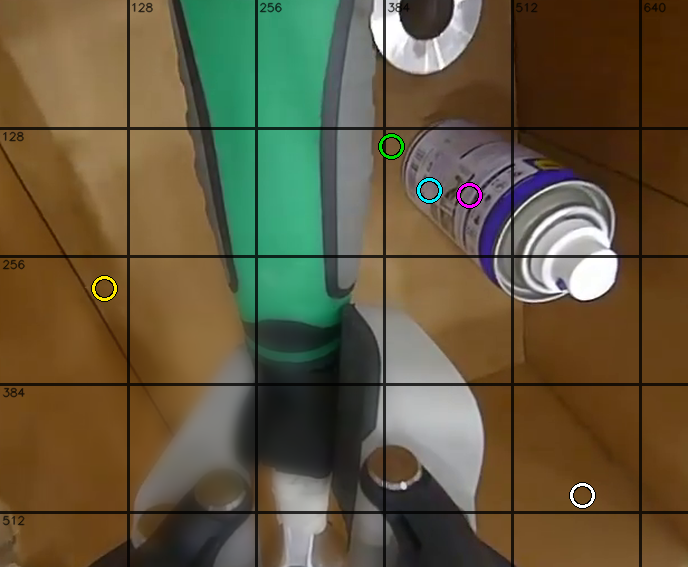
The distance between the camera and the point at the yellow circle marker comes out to 10 inches.
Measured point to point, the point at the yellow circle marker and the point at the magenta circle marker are 7 inches apart.
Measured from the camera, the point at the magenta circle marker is 8 inches away.
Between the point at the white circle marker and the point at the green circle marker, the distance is 7 inches.
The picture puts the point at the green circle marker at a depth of 10 inches.
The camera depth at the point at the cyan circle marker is 9 inches.
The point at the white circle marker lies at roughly 10 inches from the camera.
